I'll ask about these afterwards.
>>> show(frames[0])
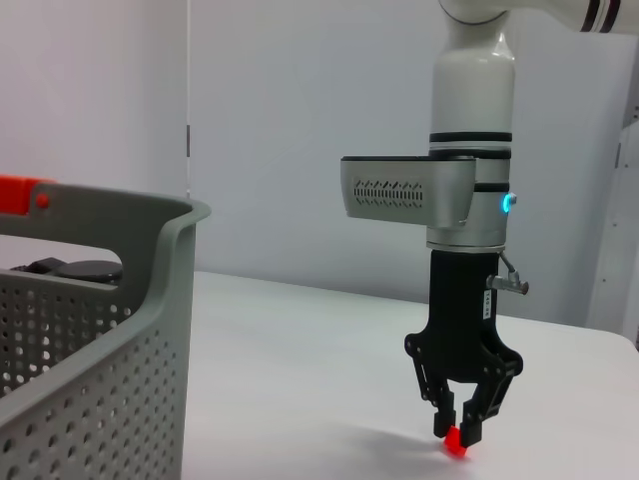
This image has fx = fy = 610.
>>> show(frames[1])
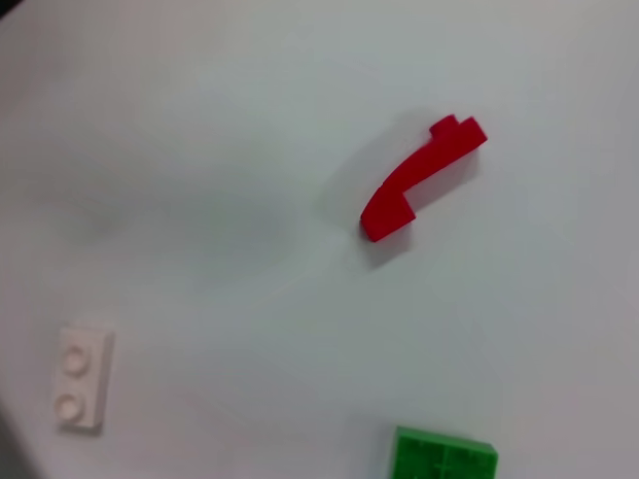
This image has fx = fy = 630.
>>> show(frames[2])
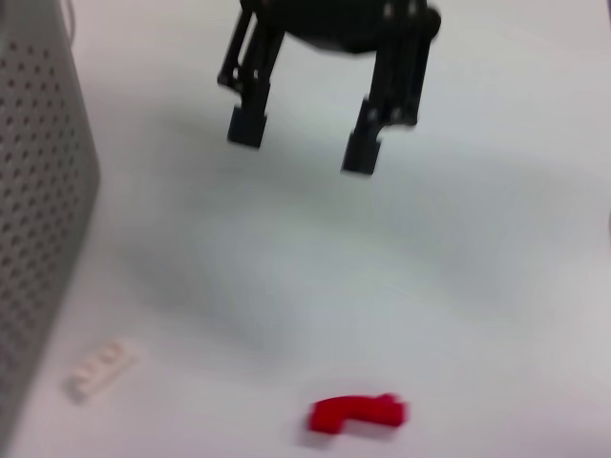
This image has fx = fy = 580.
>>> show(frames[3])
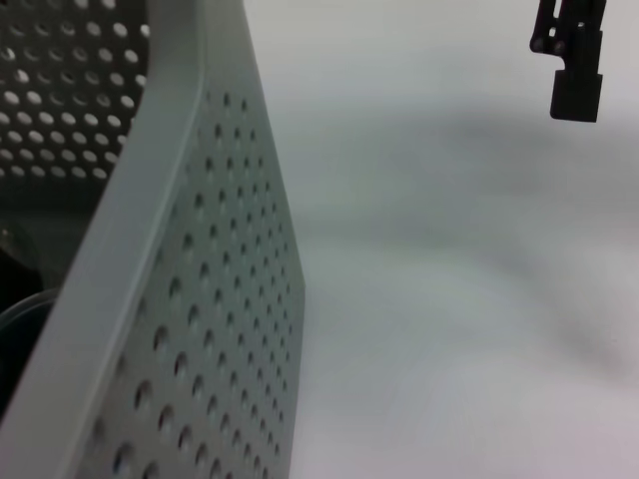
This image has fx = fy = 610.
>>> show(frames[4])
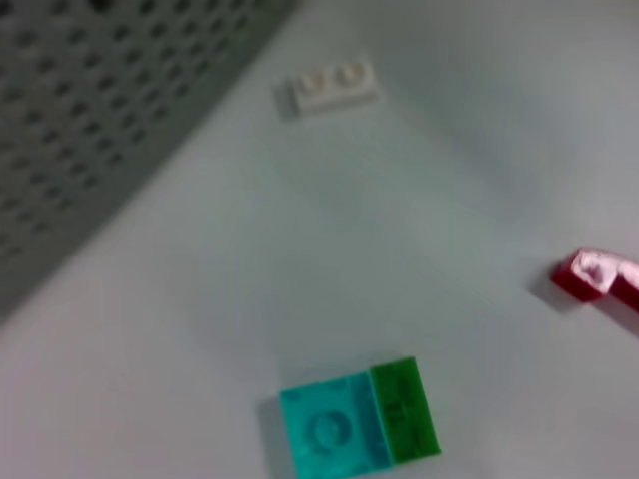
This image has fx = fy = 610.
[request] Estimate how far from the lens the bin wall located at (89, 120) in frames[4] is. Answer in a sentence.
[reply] The photo places the bin wall located at (89, 120) in frames[4] at a depth of 0.171 m.
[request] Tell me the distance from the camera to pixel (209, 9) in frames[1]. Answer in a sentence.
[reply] The distance between the lens and pixel (209, 9) in frames[1] is 0.211 m.
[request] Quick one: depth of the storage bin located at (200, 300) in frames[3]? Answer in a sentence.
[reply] Along the camera's viewing axis, the storage bin located at (200, 300) in frames[3] is 0.122 m out.
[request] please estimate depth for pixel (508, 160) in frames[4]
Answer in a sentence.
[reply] Pixel (508, 160) in frames[4] lies at roughly 0.236 m from the camera.
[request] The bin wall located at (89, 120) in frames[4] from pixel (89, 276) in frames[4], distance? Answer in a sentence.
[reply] The Euclidean distance from the bin wall located at (89, 120) in frames[4] to pixel (89, 276) in frames[4] measures 0.069 m.
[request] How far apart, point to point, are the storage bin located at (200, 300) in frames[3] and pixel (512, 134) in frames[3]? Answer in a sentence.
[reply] The real-world distance between the storage bin located at (200, 300) in frames[3] and pixel (512, 134) in frames[3] is approximately 0.223 m.
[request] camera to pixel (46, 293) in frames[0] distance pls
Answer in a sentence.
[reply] Relative to the camera, pixel (46, 293) in frames[0] sits at a depth of 0.397 m.
